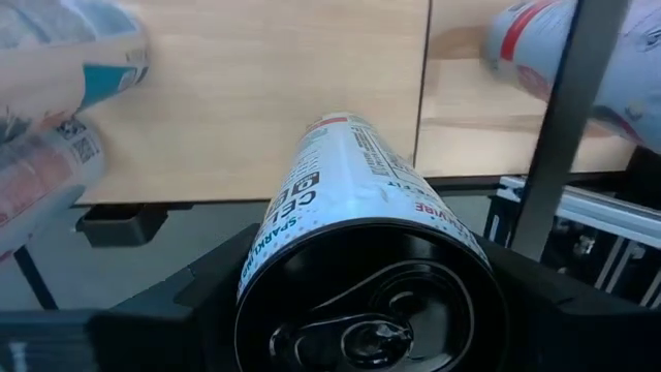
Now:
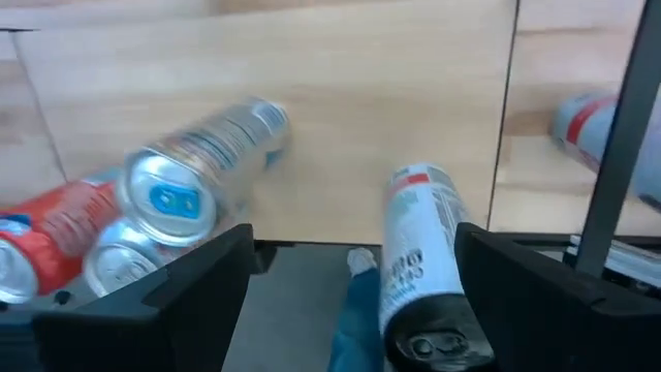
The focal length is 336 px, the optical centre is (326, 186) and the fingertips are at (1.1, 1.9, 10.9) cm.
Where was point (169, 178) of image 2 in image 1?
out of view
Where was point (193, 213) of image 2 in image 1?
out of view
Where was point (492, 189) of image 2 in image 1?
[417, 123]
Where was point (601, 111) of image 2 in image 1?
[542, 14]
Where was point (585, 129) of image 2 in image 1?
[522, 40]
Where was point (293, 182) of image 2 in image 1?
[163, 118]
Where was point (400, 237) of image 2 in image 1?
[295, 170]
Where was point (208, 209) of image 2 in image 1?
out of view
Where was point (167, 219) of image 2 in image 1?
out of view
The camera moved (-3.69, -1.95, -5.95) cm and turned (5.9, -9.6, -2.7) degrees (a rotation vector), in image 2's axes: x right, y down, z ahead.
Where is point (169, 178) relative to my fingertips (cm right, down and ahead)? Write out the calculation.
Match in image 1: out of view, so can't triangulate
Depth by eye ≈ 16.3 cm
Right of the camera = (x − centre x) × depth ÷ focal length = (169 − 326) × 16.3 ÷ 336 = -7.6 cm
Down from the camera = (y − centre y) × depth ÷ focal length = (178 − 186) × 16.3 ÷ 336 = -0.4 cm
Offset = (right, down, depth) − fingertips = (-7.6, -0.4, 16.3) − (1.1, 1.9, 10.9) = (-8.7, -2.3, 5.4) cm
If I closed now, would that point be between the fingertips? no
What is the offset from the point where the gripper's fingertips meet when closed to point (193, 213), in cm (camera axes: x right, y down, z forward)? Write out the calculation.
Match in image 1: out of view, so can't triangulate
Depth by eye ≈ 16.7 cm
Right of the camera = (x − centre x) × depth ÷ focal length = (193 − 326) × 16.7 ÷ 336 = -6.6 cm
Down from the camera = (y − centre y) × depth ÷ focal length = (213 − 186) × 16.7 ÷ 336 = 1.3 cm
Offset = (right, down, depth) − fingertips = (-6.6, 1.3, 16.7) − (1.1, 1.9, 10.9) = (-7.7, -0.6, 5.8) cm
If I closed now, would that point be between the fingertips? no
